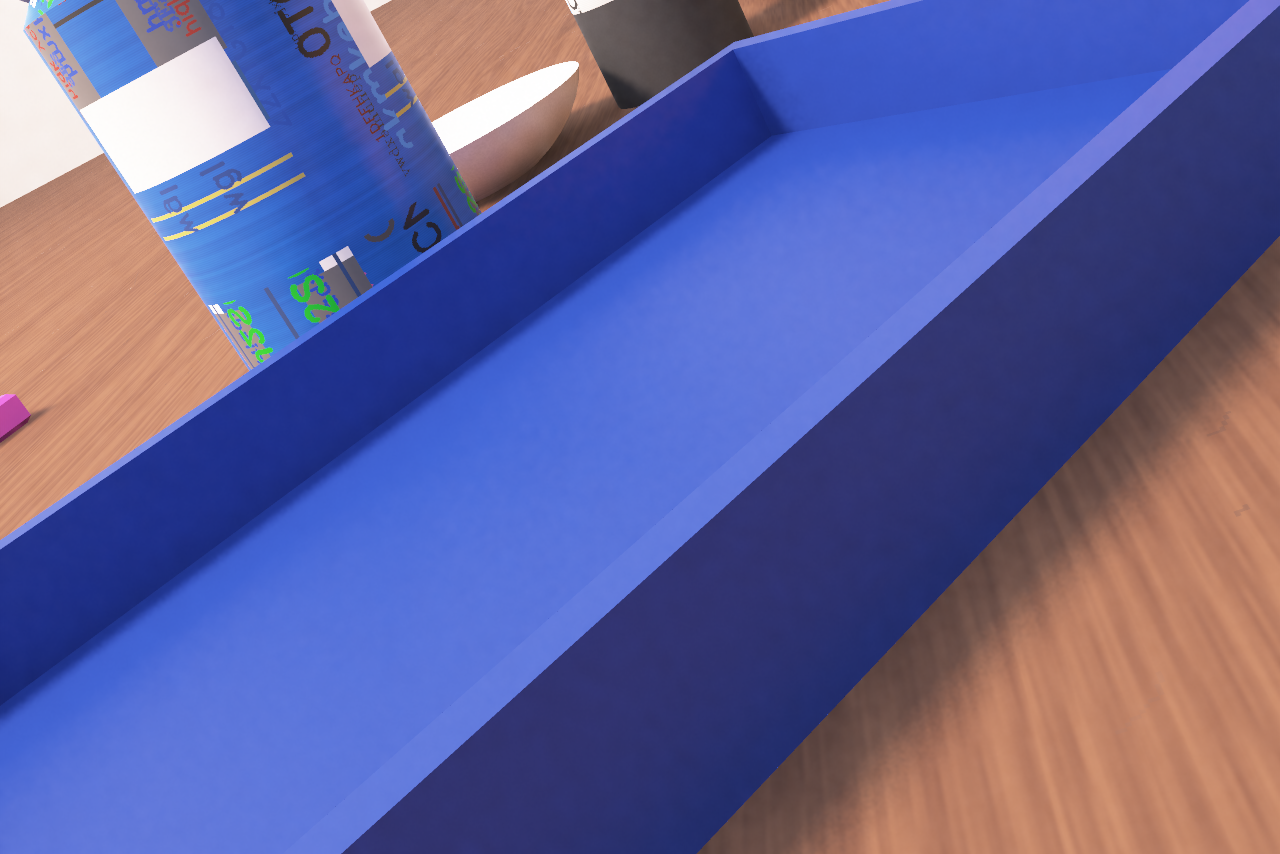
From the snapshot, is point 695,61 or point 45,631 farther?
point 695,61

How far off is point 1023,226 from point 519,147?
0.33m

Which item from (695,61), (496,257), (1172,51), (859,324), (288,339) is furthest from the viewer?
(695,61)

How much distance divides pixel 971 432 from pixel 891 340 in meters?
0.02

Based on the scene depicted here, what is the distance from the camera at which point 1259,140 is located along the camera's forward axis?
0.19 meters

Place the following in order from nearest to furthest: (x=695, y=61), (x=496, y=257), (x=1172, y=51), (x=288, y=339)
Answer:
(x=1172, y=51) → (x=496, y=257) → (x=288, y=339) → (x=695, y=61)

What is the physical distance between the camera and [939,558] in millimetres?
156

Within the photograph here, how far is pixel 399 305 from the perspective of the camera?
0.30 metres

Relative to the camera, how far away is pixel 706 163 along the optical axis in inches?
13.88

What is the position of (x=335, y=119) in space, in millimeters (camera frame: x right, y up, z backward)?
(-76, 76, -328)

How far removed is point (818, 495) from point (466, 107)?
0.44m

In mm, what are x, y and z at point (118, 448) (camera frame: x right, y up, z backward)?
(-167, -7, -421)

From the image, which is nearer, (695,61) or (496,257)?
(496,257)

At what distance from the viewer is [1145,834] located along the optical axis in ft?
0.38

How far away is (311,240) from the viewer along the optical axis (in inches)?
13.04

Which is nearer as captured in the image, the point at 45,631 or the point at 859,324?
the point at 859,324

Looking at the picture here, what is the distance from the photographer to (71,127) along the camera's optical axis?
309.3cm

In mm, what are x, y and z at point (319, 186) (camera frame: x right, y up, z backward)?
(-80, 60, -328)

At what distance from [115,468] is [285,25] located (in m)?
0.12

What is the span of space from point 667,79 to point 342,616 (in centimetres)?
32.4

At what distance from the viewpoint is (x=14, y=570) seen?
262mm

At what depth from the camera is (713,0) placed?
0.49 meters

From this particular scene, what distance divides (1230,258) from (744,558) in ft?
0.31
